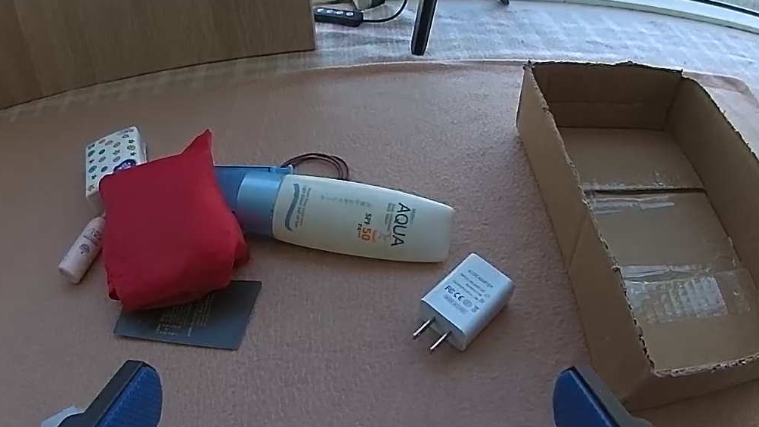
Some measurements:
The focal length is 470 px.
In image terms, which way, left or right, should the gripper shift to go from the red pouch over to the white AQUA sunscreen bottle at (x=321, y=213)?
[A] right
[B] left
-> A
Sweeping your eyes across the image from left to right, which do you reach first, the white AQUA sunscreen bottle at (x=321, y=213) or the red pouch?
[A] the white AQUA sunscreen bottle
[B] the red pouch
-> B
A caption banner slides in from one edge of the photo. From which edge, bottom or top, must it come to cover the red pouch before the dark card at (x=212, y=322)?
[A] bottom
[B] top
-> B
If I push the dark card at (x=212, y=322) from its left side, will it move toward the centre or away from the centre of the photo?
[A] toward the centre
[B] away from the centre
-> A
